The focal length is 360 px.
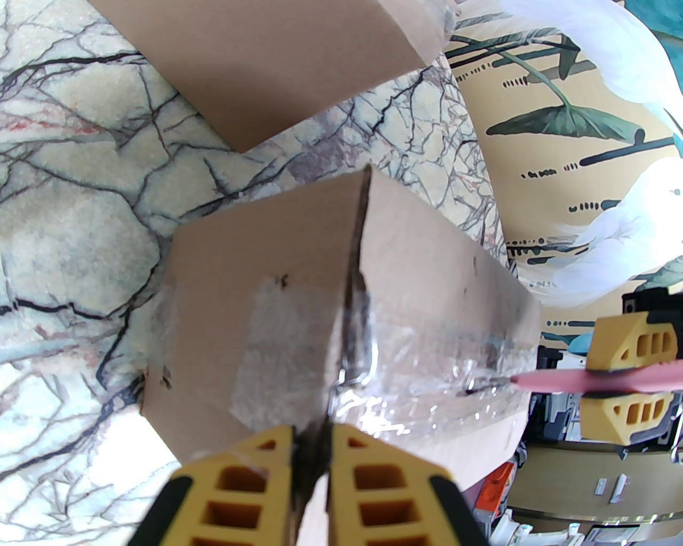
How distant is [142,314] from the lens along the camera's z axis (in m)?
0.209

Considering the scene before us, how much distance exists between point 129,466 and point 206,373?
133mm

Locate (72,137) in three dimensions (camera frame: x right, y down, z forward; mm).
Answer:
(-151, -79, 177)

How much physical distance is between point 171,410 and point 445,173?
468 millimetres

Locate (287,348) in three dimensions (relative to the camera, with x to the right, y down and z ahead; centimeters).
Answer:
(-0.6, 2.5, 10.3)

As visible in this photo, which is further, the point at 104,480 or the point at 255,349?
the point at 104,480

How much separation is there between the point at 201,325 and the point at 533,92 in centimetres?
69.6

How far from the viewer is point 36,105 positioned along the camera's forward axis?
15.6 centimetres

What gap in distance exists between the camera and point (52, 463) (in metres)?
0.151

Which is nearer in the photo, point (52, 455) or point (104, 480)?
point (52, 455)

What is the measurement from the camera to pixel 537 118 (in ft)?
1.760

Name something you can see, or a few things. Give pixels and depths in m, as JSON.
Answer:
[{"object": "pink cutter", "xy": [581, 379], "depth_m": 0.118}]

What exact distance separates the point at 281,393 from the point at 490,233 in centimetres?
61.0

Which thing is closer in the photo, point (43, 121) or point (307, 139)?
point (43, 121)

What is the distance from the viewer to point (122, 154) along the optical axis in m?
0.202

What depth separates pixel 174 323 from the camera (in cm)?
18.2

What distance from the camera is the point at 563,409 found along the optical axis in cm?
116.3

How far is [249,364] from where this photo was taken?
11.6cm
